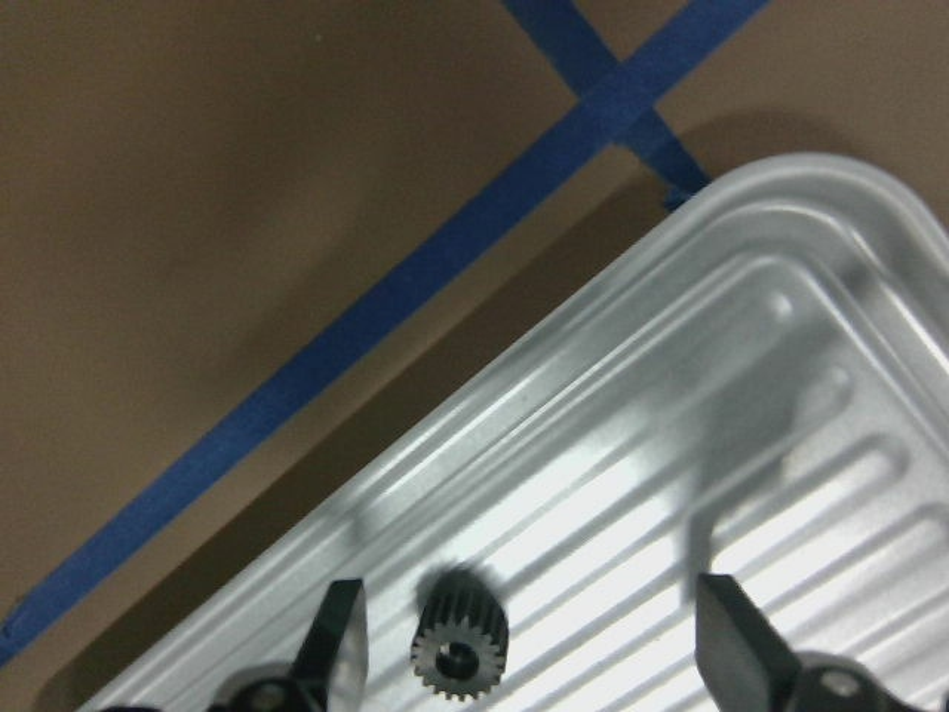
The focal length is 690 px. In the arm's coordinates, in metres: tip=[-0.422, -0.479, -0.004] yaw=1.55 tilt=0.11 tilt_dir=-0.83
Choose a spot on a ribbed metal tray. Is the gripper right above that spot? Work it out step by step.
Ribbed metal tray: pixel (730, 407)
Going straight down, the gripper lands at: (528, 603)
Gap right in the image ≈ 0.043 m
Gap up in the image ≈ 0.048 m
Image right, in the arm's axes = (cos(yaw), sin(yaw)) = (cos(1.55), sin(1.55)) = (0.021, 1.000)
Image up, in the arm's axes = (-sin(yaw), cos(yaw)) = (-1.000, 0.021)
Move = gap right × image right + gap up × image up = 0.043 × (0.021, 1.000) + 0.048 × (-1.000, 0.021) = (-0.047, 0.044) m
Goal = tip + move = (-0.422, -0.479) + (-0.047, 0.044) = (-0.469, -0.435) m
Distance to move = √((-0.047)² + 0.044²) = 0.064 m
Lined up (within 0.02 m)? 0.064 ≥ 0.02, so no
